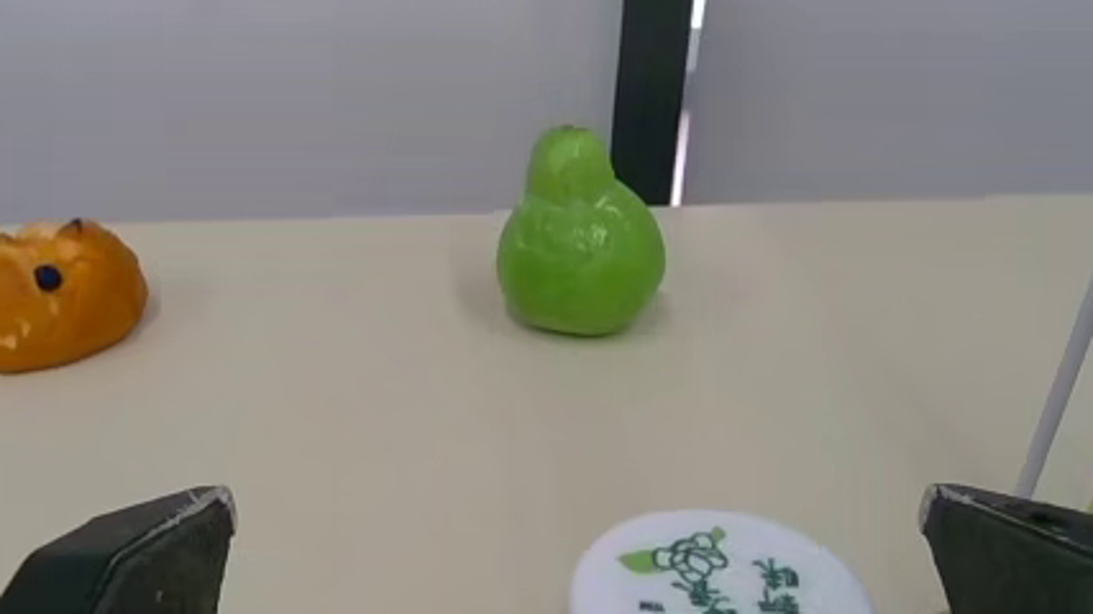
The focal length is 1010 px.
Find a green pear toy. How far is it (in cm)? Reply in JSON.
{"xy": [582, 244], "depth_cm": 41.6}
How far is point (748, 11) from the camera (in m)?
0.65
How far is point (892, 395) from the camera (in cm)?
39.0
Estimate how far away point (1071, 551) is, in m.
0.08
